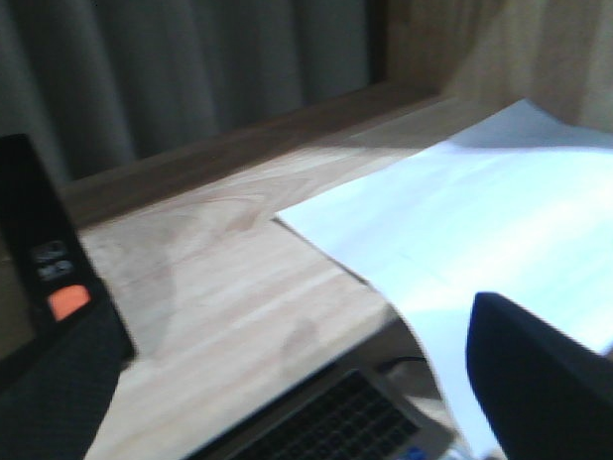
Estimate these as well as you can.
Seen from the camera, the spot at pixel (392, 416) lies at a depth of 58.1 cm.
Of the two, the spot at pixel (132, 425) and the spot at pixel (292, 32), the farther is the spot at pixel (292, 32).
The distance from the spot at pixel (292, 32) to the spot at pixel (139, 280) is 42.1 cm.
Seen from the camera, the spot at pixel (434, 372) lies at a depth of 26.8 cm.
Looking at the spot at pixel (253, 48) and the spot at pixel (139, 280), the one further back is the spot at pixel (253, 48).
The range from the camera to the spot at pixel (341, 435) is 56.4 cm.
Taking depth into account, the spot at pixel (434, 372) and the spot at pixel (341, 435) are 33.5 cm apart.
